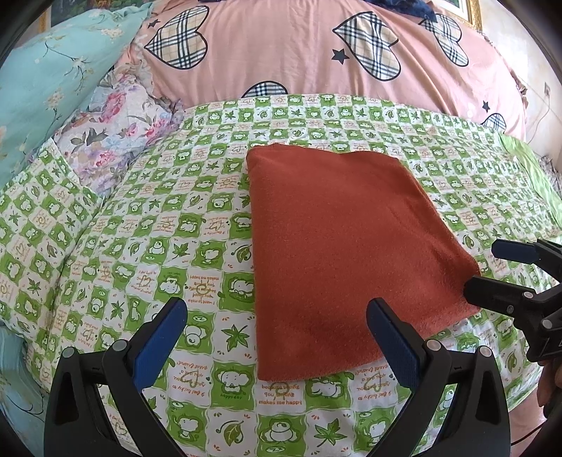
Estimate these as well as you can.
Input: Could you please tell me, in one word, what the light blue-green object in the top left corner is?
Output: Pillow
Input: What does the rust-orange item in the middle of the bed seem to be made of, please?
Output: It seems to be made of soft fabric.
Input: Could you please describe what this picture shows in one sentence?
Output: A rust-orange cloth lies spread out on a bed with a green-and-white checked, patterned sheet, with pillows to the left, a pink fabric with heart shapes at the back, and black gripper parts in the foreground.
Input: How far does the camera sit from the floral pillow @ column 119, row 130?
Output: ~37.8 cm.
Input: closer to camera: the green-and-white checked bedsheet @ column 168, row 218 or point column 177, row 137?
Output: The green-and-white checked bedsheet @ column 168, row 218.
Input: What's the camera's distance to the rust-orange cloth @ column 337, row 242?
Output: ~20.1 cm.
